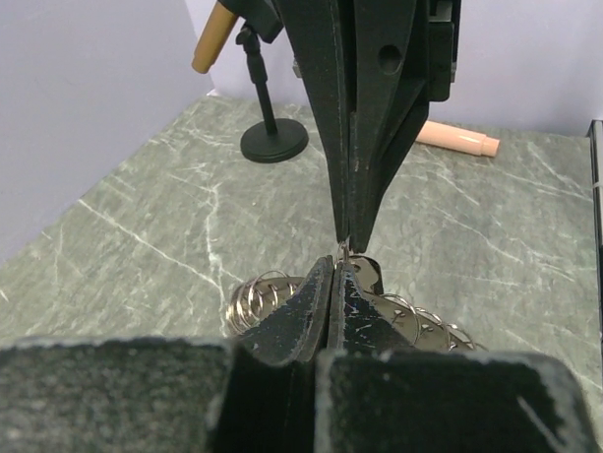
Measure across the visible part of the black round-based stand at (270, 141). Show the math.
Real size: about 10.8 cm
Endpoints: (240, 147), (307, 135)
Size in the image = sqrt((307 - 240)^2 + (147 - 135)^2) = 68 px
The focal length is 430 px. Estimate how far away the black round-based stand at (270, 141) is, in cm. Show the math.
Distance = focal length * real size / size in the image = 430 * 10.8 / 68 = 68.3 cm
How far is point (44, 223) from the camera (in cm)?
59.3
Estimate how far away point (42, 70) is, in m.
0.556
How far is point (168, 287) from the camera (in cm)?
49.6
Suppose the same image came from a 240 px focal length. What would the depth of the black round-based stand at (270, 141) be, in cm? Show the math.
Distance = focal length * real size / size in the image = 240 * 10.8 / 68 = 38.1 cm
